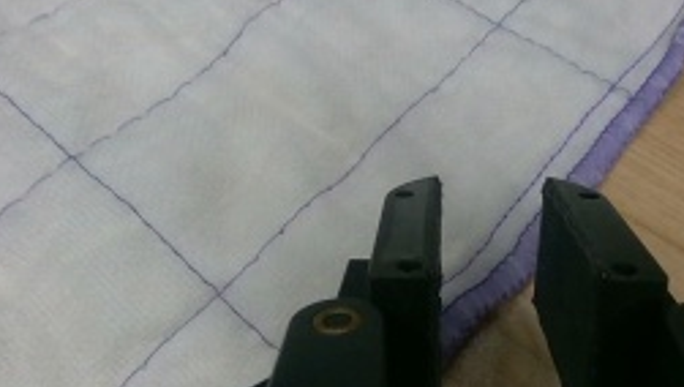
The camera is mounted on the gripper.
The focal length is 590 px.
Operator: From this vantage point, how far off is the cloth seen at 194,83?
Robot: 0.152 metres.
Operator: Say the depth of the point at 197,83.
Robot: 0.152 metres.
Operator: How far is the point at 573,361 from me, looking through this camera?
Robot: 0.075 metres.
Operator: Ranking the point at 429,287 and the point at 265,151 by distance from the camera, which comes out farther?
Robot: The point at 265,151.
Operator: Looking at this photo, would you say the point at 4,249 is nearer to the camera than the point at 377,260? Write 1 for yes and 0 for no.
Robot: 0
